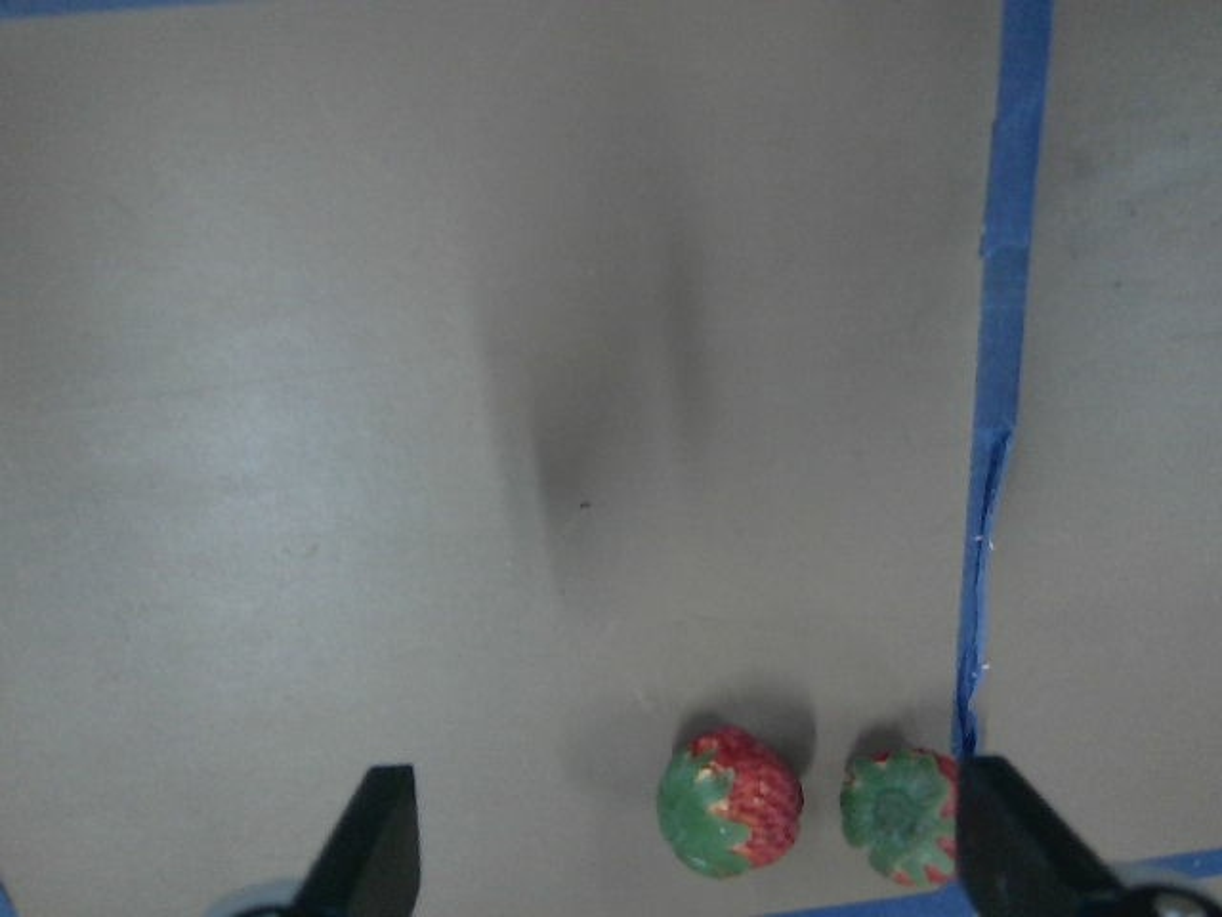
Operator: How wide is the strawberry at (728, 793), for grasping purposes? In mm, please.
Robot: 30 mm
Operator: From this vantage point, how far off is the strawberry at (728, 793)? In mm, please.
Robot: 192 mm
